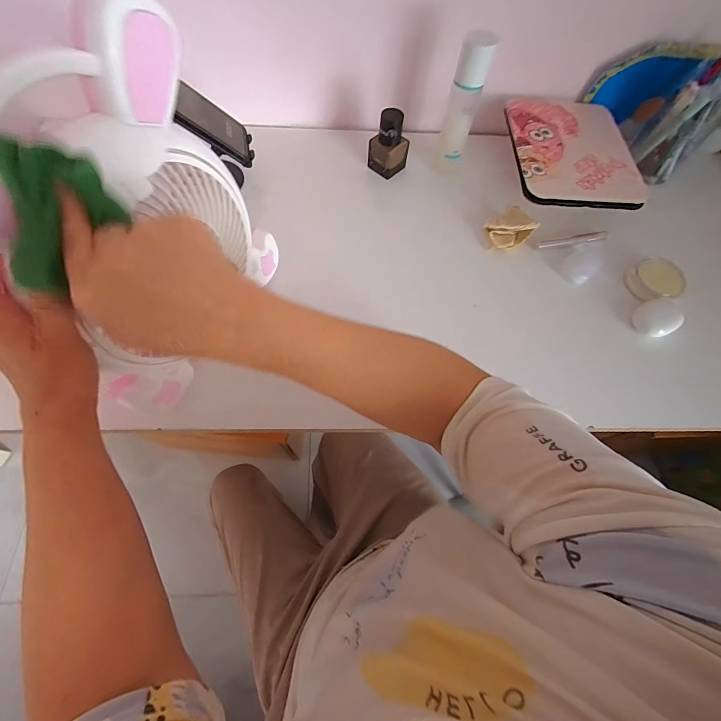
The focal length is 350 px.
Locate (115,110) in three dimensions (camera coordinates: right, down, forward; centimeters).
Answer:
(-16.8, -17.1, 23.8)

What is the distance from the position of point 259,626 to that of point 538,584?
456mm

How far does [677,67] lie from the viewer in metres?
0.514

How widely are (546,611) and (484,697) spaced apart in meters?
0.049

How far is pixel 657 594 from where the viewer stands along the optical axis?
0.150m

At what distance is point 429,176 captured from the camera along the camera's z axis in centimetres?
59.5

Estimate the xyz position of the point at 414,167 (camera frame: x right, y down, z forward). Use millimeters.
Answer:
(93, -329, 592)

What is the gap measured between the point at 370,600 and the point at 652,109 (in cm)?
81.9

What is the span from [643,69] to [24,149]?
2.702ft

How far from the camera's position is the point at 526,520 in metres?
0.205

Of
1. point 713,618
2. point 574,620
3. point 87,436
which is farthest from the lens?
point 87,436

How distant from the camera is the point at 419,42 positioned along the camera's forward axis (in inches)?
20.30

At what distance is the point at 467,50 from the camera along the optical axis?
0.427m

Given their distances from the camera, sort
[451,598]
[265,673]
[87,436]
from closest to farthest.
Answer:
[451,598] < [87,436] < [265,673]

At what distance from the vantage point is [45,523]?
0.778ft

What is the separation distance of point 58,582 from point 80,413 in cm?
11.0

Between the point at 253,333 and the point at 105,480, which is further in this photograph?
the point at 105,480

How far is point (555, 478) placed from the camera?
0.678ft

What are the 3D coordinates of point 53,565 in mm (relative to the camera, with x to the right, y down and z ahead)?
(-203, 136, 230)

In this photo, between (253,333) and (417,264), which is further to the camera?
(417,264)

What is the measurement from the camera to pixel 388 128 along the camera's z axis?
0.505m

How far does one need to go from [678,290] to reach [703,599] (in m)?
0.509

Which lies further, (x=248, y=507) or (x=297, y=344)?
(x=248, y=507)
